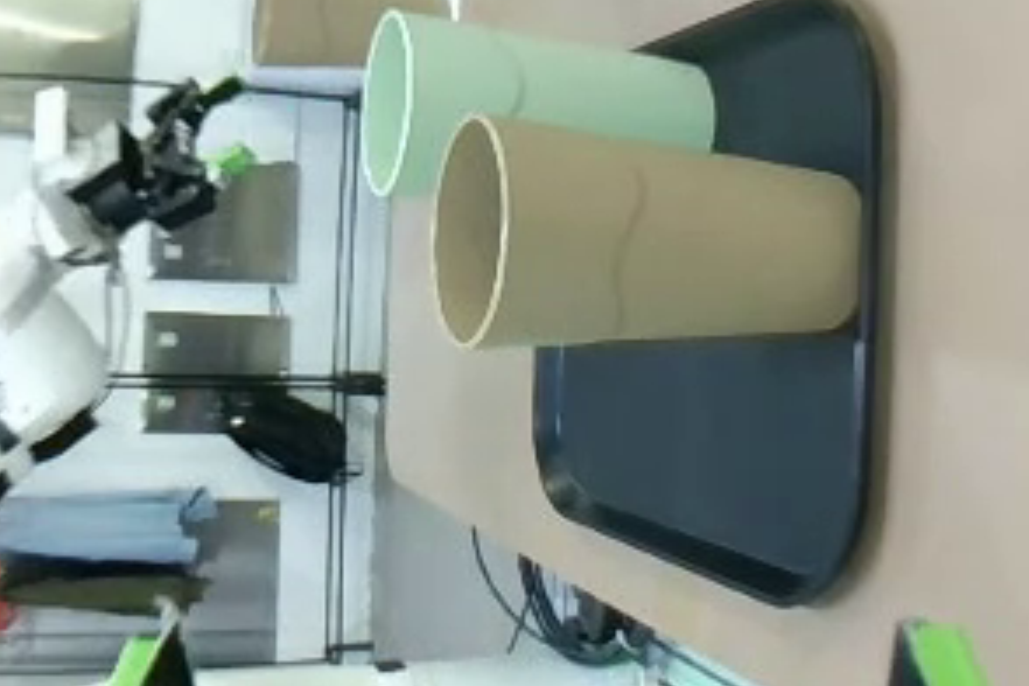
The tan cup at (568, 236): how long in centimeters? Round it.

17 cm.

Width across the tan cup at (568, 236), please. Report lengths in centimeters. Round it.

7 cm.

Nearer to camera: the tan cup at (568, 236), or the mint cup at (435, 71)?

The tan cup.

